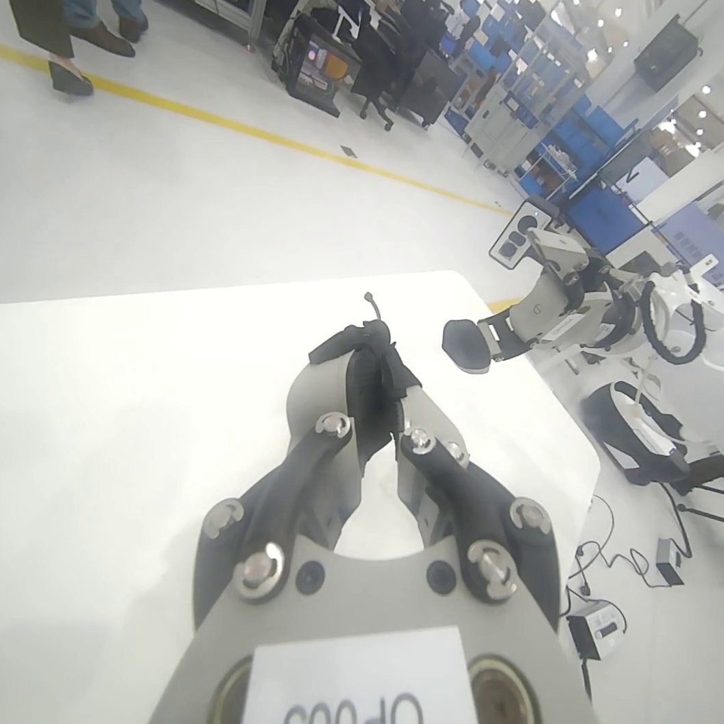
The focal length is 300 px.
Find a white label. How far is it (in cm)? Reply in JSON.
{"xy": [407, 677], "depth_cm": 4.5}
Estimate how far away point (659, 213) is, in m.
4.637
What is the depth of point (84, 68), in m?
1.384
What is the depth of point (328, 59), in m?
2.388
